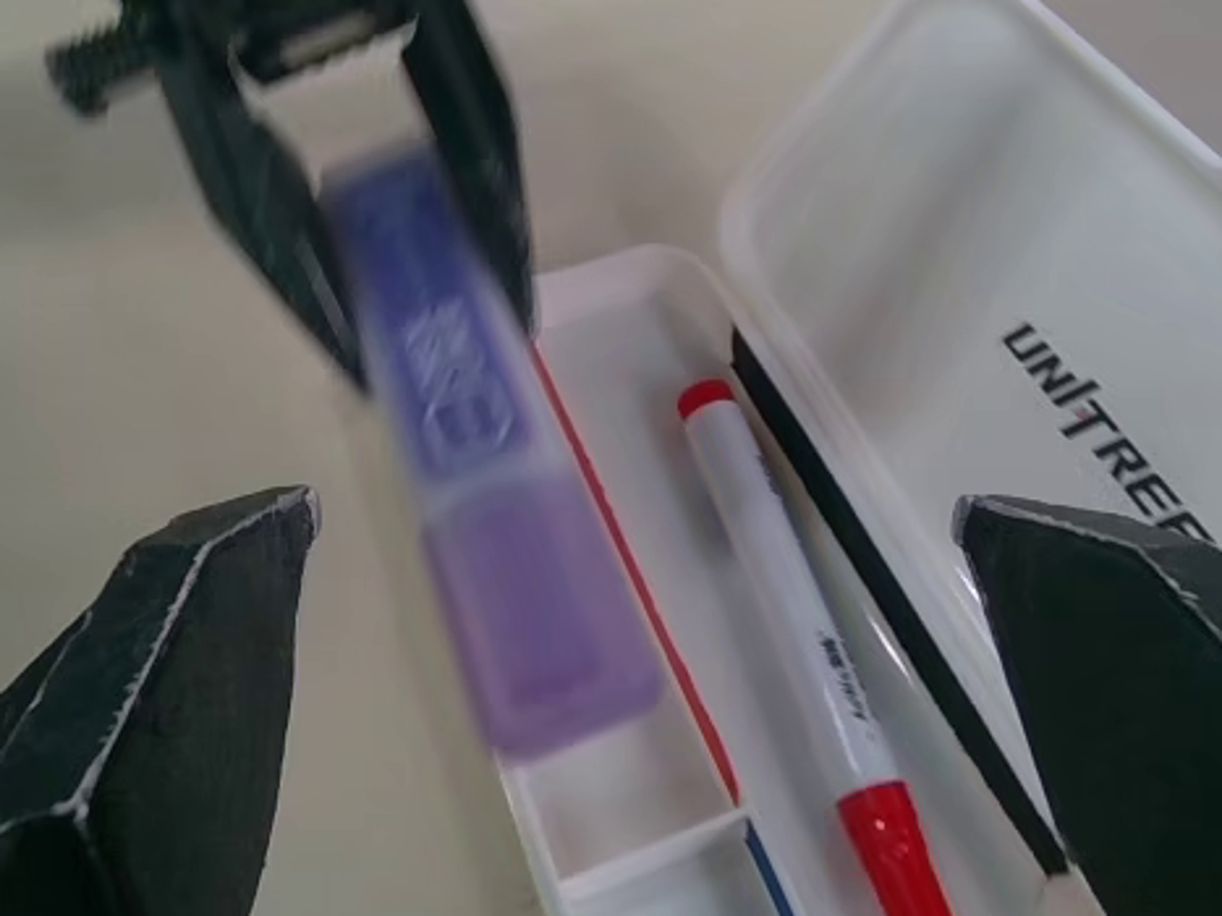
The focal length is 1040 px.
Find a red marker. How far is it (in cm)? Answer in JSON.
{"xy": [849, 744], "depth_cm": 19.6}
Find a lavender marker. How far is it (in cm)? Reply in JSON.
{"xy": [540, 608], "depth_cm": 15.0}
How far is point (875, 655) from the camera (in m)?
0.212
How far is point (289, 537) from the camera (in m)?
0.094
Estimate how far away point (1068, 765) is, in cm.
8.5
